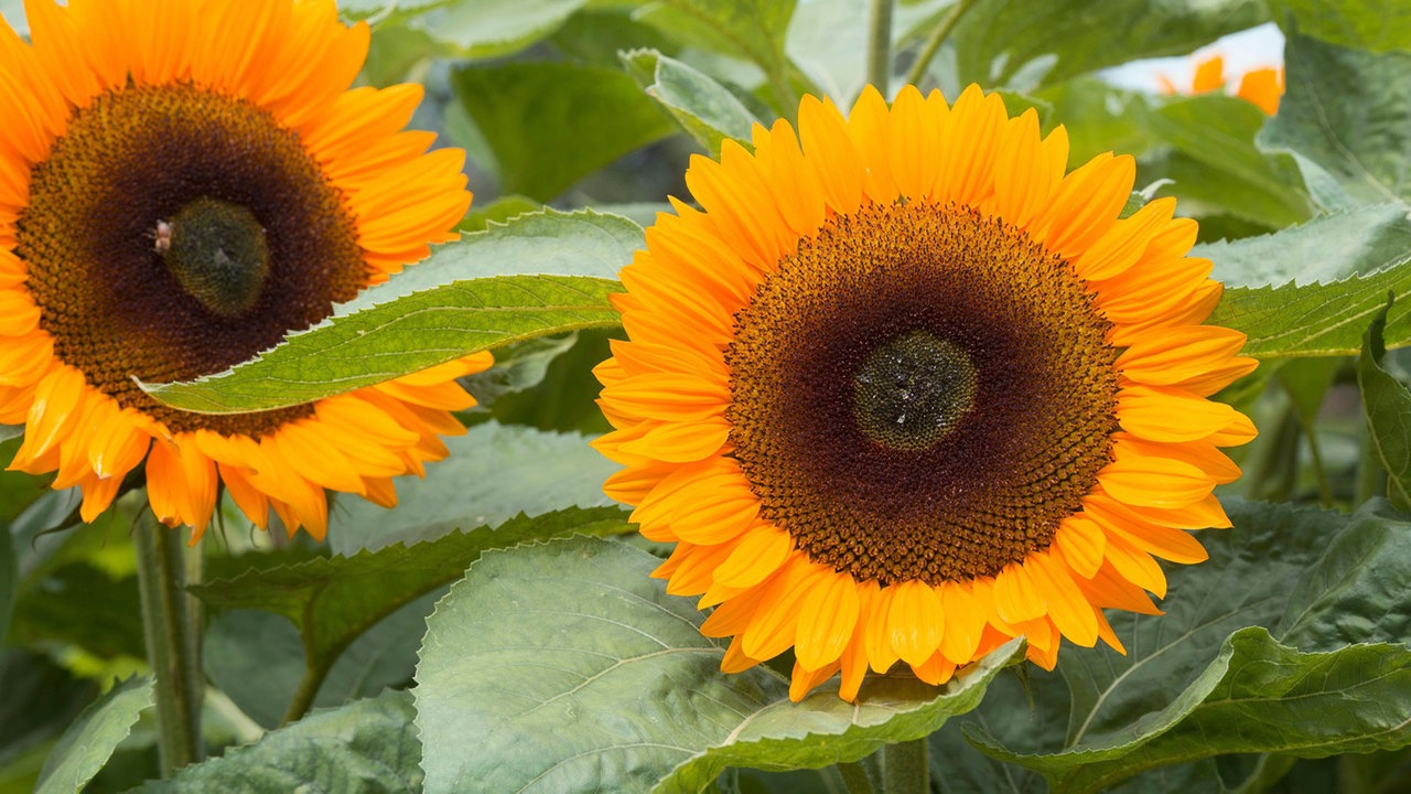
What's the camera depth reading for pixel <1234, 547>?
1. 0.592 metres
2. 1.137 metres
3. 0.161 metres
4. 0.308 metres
1.
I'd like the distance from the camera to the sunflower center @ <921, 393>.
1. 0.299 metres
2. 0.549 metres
2.
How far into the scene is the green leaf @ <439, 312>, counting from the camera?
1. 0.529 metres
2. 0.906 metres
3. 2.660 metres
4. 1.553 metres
1.
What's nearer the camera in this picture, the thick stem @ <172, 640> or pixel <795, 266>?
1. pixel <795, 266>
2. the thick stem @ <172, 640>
1.
